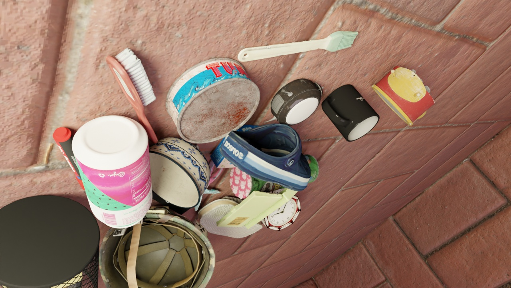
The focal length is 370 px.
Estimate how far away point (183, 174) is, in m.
0.54
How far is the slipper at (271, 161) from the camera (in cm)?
62.1
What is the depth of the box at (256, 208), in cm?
79.2
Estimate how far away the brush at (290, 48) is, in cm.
55.7
